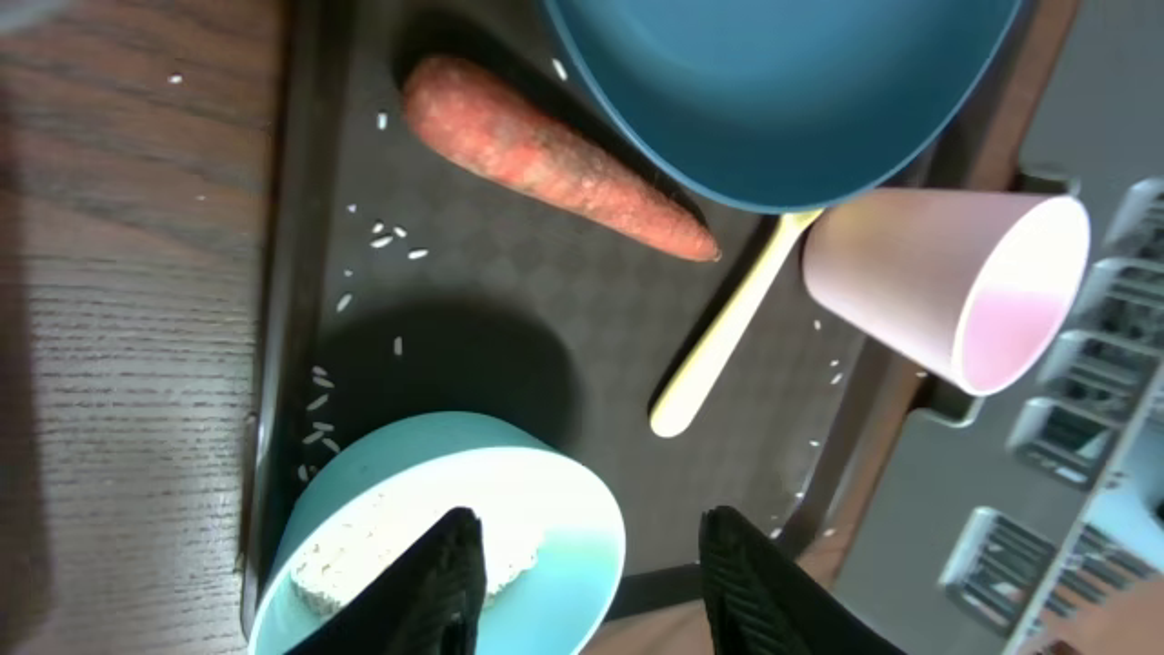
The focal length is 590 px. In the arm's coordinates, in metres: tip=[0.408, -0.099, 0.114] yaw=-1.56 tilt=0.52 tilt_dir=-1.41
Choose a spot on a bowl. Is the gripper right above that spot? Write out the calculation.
Bowl: pixel (455, 452)
Going straight down, the gripper lands at: (403, 311)
Offset right in the image ≈ 0.002 m
Offset up in the image ≈ -0.029 m
Image right, in the arm's axes = (cos(yaw), sin(yaw)) = (cos(-1.56), sin(-1.56)) = (0.011, -1.000)
Image up, in the arm's axes = (-sin(yaw), cos(yaw)) = (1.000, 0.011)
Move = offset right · image right + offset up · image up = 0.002 · (0.011, -1.000) + (-0.029) · (1.000, 0.011) = (-0.029, -0.002) m
New position = tip + move = (0.408, -0.099) + (-0.029, -0.002) = (0.379, -0.101) m
Distance to move = √((-0.029)² + (-0.002)²) = 0.029 m
Lined up (within 0.02 m)? 0.029 ≥ 0.02, so no
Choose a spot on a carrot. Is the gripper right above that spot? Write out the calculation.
Carrot: pixel (470, 117)
Going straight down, the gripper lands at: (403, 311)
Offset right in the image ≈ 0.018 m
Offset up in the image ≈ 0.061 m
Image right, in the arm's axes = (cos(yaw), sin(yaw)) = (cos(-1.56), sin(-1.56)) = (0.011, -1.000)
Image up, in the arm's axes = (-sin(yaw), cos(yaw)) = (1.000, 0.011)
Move = offset right · image right + offset up · image up = 0.018 · (0.011, -1.000) + 0.061 · (1.000, 0.011) = (0.061, -0.017) m
New position = tip + move = (0.408, -0.099) + (0.061, -0.017) = (0.469, -0.116) m
Distance to move = √(0.061² + (-0.017)²) = 0.063 m
Lined up (within 0.02 m)? 0.063 ≥ 0.02, so no
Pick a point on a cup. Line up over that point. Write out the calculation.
Cup: pixel (948, 270)
Going straight down, the gripper lands at: (403, 311)
Offset right in the image ≈ 0.170 m
Offset up in the image ≈ 0.012 m
Image right, in the arm's axes = (cos(yaw), sin(yaw)) = (cos(-1.56), sin(-1.56)) = (0.011, -1.000)
Image up, in the arm's axes = (-sin(yaw), cos(yaw)) = (1.000, 0.011)
Move = offset right · image right + offset up · image up = 0.170 · (0.011, -1.000) + 0.012 · (1.000, 0.011) = (0.014, -0.170) m
New position = tip + move = (0.408, -0.099) + (0.014, -0.170) = (0.422, -0.269) m
Distance to move = √(0.014² + (-0.170)²) = 0.171 m
Lined up before moving (within 0.02 m)? 0.171 ≥ 0.02, so no
